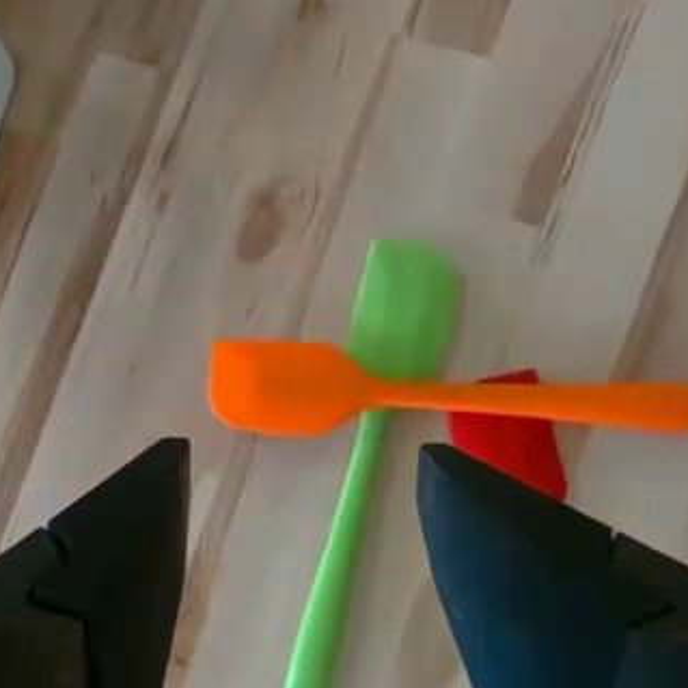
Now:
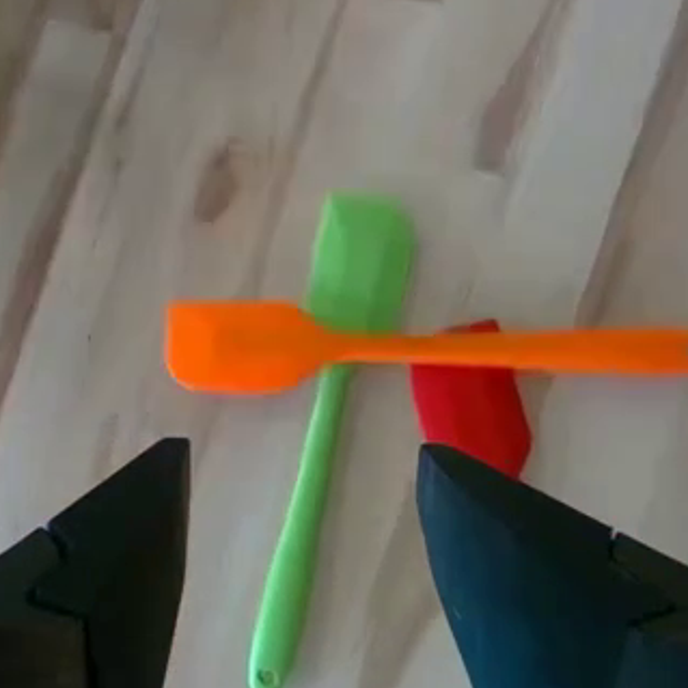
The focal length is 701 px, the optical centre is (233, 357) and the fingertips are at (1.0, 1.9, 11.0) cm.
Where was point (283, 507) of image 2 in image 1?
[319, 548]
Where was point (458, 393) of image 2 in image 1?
[494, 441]
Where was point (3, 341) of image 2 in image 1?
[43, 369]
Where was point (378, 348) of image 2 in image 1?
[419, 394]
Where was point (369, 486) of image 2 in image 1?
[405, 529]
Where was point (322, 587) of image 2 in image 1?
[356, 626]
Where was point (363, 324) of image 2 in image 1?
[404, 370]
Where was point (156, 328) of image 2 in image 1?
[199, 364]
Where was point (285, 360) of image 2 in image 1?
[326, 402]
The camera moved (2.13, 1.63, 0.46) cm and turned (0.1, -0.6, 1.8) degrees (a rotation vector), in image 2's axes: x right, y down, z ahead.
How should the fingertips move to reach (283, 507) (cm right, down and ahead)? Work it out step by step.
Same point in image 1: (319, 548)
Lens distortion: small
With the camera's turn undone = (319, 548) rotated by (-0.1, 0.6, -1.8) degrees = (332, 547)
Disparity in x = 332 - 283 = 49 px
Pixels from centre = 332 - 233 = 99 px
Depth = (focal length * move right - pixels from centre * move ahead) / disparity = (701 * 2.13 - 99 * 0.46) / 49 = (1493.13 - 45.54) / 49 = 1447.59 / 49 = 29.5 cm
Right of the camera = (x - centre x) * depth / focal length = (283 - 233) * 29.5 / 701 = 2.1 cm
Down from the camera = (y - centre y) * depth / focal length = (507 - 357) * 29.5 / 701 = 6.3 cm
Offset = (right, down, depth) - fingertips = (2.1, 6.3, 29.5) - (1.0, 1.9, 11.0) = (1.1, 4.4, 18.5) cm
Between the fingers? no
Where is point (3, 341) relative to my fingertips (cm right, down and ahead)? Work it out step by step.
Same point in image 1: (43, 369)
Lens distortion: small
With the camera's turn undone = (43, 369) rotated by (-0.1, 0.6, -1.8) degrees = (51, 376)
Disparity in x = 51 - 3 = 48 px
Pixels from centre = 51 - 233 = -182 px
Depth = (focal length * move right - pixels from centre * move ahead) / disparity = (701 * 2.13 - (-182) * 0.46) / 48 = (1493.13 - (-83.72)) / 48 = 1576.85 / 48 = 32.9 cm
Right of the camera = (x - centre x) * depth / focal length = (3 - 233) * 32.9 / 701 = -10.8 cm
Down from the camera = (y - centre y) * depth / focal length = (341 - 357) * 32.9 / 701 = -0.8 cm
Offset = (right, down, depth) - fingertips = (-10.8, -0.8, 32.9) - (1.0, 1.9, 11.0) = (-11.8, -2.7, 21.9) cm
Between the fingers? no
